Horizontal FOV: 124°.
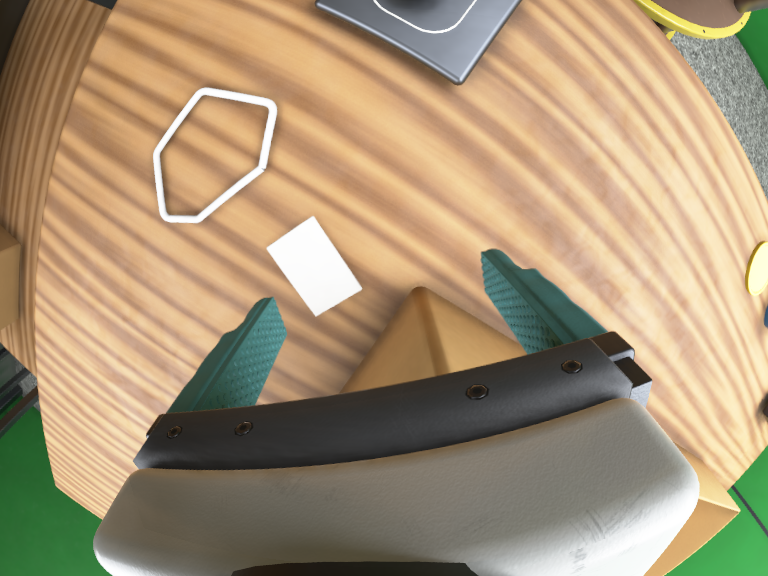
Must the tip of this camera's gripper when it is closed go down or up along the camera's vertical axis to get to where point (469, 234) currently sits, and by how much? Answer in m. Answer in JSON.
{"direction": "up", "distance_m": 0.057}

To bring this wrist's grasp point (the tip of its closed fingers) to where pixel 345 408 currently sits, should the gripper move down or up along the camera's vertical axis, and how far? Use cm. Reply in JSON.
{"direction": "down", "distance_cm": 2.2}

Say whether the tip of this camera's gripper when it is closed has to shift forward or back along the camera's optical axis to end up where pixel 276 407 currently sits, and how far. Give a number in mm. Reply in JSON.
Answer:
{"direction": "back", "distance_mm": 110}

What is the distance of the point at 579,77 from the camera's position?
0.285m

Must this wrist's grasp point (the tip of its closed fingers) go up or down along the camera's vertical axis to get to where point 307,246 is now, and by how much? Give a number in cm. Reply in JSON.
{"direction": "up", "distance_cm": 4.5}

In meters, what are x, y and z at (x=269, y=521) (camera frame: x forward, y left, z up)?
(0.045, 0.018, -0.037)

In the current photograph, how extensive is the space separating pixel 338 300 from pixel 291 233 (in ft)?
0.276

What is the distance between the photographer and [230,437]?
68mm

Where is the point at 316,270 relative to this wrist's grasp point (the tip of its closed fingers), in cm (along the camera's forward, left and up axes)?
(16.9, 6.6, 2.1)

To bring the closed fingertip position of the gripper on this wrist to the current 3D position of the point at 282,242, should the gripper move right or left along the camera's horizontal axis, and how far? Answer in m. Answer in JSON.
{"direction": "left", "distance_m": 0.099}

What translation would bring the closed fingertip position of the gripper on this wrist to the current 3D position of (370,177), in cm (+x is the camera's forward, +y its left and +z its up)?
(13.9, 1.0, 10.8)

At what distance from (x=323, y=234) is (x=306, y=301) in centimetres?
7.4

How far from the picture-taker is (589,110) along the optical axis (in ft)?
0.975

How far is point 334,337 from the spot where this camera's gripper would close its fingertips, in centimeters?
21.3

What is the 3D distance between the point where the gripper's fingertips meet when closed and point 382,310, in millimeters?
190

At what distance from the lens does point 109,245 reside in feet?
1.118

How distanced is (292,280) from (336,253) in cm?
5.5

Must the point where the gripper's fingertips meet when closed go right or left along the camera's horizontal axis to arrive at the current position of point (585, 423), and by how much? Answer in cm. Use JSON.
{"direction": "right", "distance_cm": 3.6}

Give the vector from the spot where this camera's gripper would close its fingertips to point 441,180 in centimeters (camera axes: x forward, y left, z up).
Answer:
(14.1, -5.7, 10.6)

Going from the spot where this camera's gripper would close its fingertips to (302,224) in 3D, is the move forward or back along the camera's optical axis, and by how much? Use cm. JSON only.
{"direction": "forward", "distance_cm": 15.2}
